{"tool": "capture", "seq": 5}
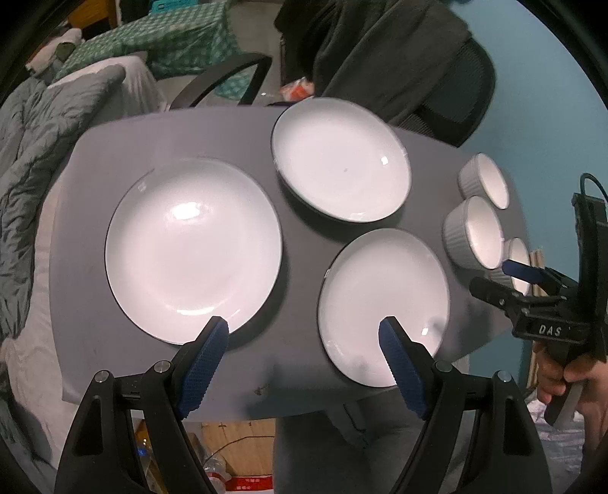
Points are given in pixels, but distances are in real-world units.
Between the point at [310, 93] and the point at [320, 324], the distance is 95.8 cm.
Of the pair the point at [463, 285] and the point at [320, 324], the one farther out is the point at [463, 285].
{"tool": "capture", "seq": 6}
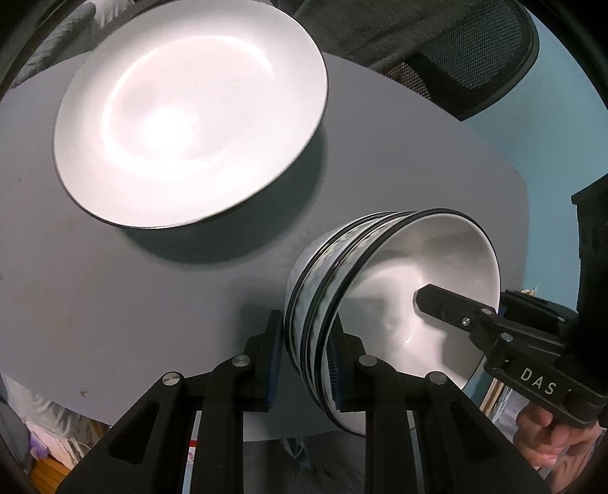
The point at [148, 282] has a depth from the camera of 14.1 cm.
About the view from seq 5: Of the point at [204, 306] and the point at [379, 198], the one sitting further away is the point at [379, 198].
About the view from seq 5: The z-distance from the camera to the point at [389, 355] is 9.8 cm.
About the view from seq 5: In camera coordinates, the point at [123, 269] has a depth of 17.0 cm.
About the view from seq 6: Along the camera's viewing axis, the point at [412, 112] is 18.7 cm out.
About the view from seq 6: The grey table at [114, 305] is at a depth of 13.4 cm.
